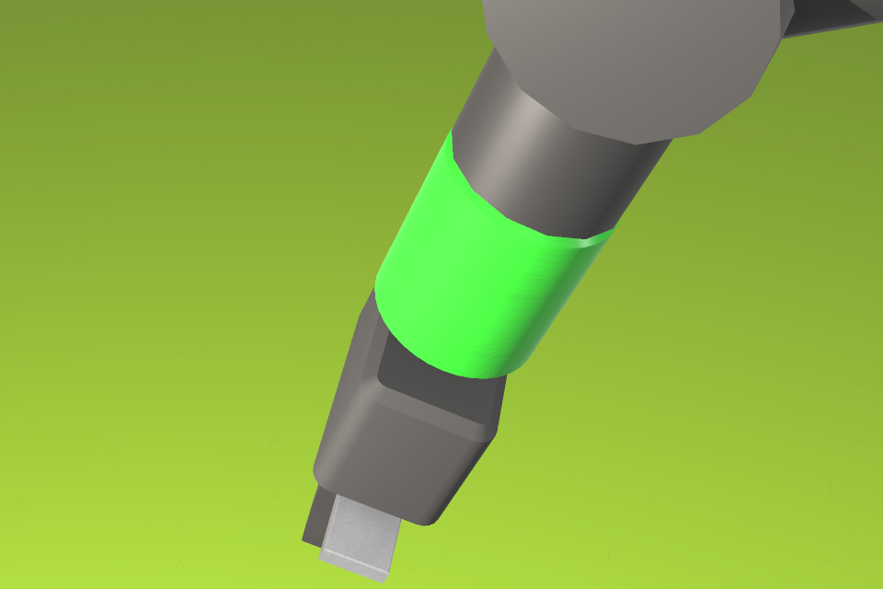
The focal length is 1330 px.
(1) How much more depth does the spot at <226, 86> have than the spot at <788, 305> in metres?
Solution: 0.48
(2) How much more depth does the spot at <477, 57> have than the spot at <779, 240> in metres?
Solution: 0.48
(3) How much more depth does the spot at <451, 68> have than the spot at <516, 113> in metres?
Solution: 2.28
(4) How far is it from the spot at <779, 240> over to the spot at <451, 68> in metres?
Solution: 0.77
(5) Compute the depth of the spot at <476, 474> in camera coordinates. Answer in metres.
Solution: 1.69
